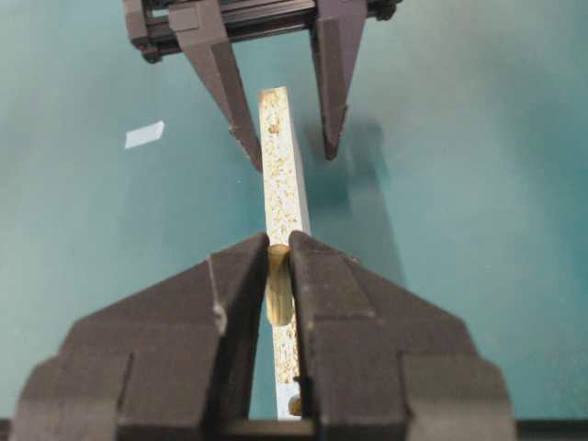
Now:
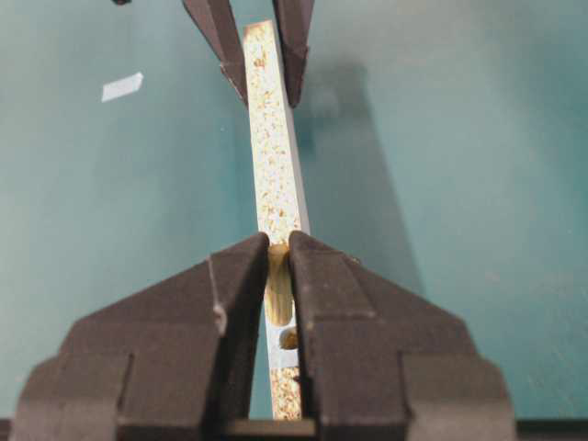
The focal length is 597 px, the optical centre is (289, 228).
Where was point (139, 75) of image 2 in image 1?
[160, 123]
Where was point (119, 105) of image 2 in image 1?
[142, 153]
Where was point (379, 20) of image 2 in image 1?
[391, 79]
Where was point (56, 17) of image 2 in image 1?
[83, 62]
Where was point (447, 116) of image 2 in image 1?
[453, 179]
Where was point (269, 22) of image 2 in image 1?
[283, 88]
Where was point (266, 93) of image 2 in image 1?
[283, 157]
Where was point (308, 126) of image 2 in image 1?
[321, 183]
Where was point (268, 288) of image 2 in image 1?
moved
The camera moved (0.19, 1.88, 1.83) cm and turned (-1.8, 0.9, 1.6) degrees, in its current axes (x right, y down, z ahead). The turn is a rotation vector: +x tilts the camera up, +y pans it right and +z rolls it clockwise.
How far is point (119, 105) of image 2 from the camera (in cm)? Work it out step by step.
In image 1: (142, 153)
Lens distortion: small
Corrected for the turn = (142, 153) rotated by (1.8, -0.9, -1.6) degrees = (129, 138)
Disparity in y = 138 - 105 = 33 px
Pixels from centre = 138 - 228 = -90 px
Depth = (focal length * move down - pixels from centre * move ahead) / disparity = (597 * 1.88 - (-90) * 1.83) / 33 = (1122.36 - (-164.7)) / 33 = 1287.06 / 33 = 39.0 cm
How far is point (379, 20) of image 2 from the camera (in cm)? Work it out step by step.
In image 1: (391, 79)
Lens distortion: small
Corrected for the turn = (391, 79) rotated by (1.8, -0.9, -1.6) degrees = (378, 57)
Disparity in y = 57 - 20 = 37 px
Pixels from centre = 57 - 228 = -171 px
Depth = (focal length * move down - pixels from centre * move ahead) / disparity = (597 * 1.88 - (-171) * 1.83) / 37 = (1122.36 - (-312.93)) / 37 = 1435.29 / 37 = 38.8 cm
